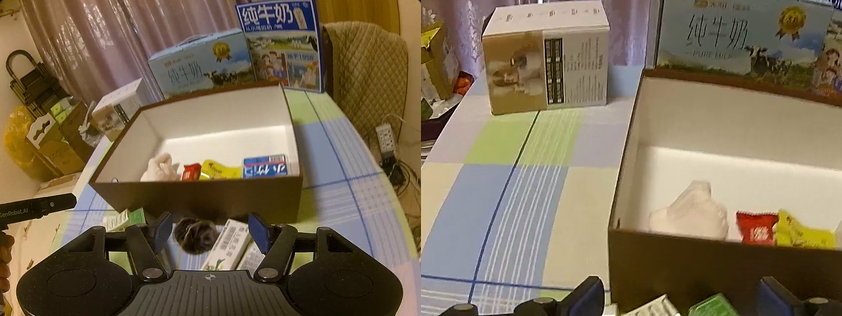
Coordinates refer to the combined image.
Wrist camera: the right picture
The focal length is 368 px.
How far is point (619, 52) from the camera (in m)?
1.439
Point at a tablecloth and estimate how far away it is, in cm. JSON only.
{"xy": [496, 198], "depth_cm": 39.4}
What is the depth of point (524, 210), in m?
0.388
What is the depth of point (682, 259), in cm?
26.0
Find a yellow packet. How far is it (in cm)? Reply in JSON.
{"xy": [802, 232], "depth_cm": 41.0}
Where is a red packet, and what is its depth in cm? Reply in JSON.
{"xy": [756, 227], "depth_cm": 38.6}
